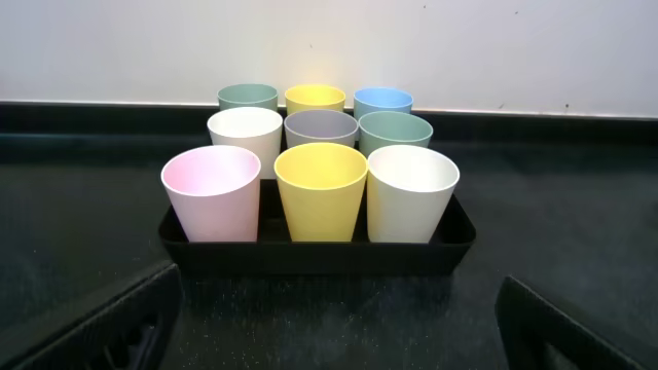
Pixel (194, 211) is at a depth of 10 inches.
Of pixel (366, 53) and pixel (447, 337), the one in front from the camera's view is pixel (447, 337).
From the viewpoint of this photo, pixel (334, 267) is 11 inches away.
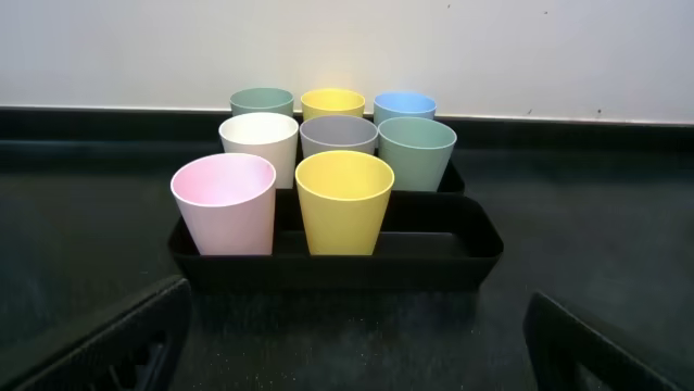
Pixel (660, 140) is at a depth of 21 inches.
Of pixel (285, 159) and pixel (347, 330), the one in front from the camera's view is pixel (347, 330).
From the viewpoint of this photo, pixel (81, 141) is 20 inches away.
